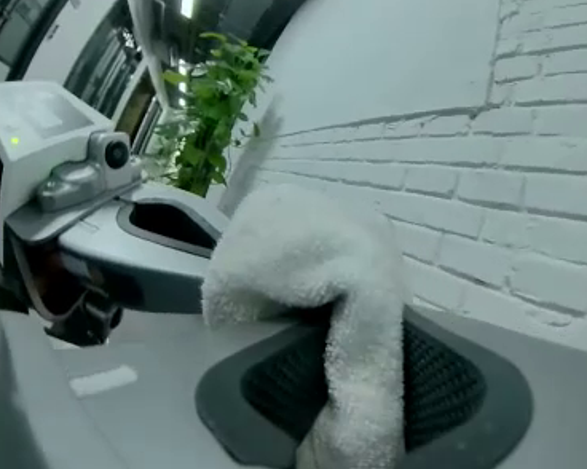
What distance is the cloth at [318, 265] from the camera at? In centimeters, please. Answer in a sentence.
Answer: The range from the camera to the cloth at [318, 265] is 8.8 cm.
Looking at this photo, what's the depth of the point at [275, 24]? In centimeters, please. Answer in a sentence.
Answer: The point at [275, 24] has a depth from the camera of 284.9 cm.
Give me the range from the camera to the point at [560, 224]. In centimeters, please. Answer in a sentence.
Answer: The point at [560, 224] lies at roughly 19.2 cm from the camera.
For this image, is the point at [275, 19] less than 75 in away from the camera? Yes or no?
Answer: No.
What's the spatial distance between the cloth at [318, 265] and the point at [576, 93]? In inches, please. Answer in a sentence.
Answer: The point at [576, 93] lies at a distance from the cloth at [318, 265] of about 18.3 in.
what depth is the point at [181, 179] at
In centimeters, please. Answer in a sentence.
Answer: The z-distance from the camera to the point at [181, 179] is 135.0 cm.
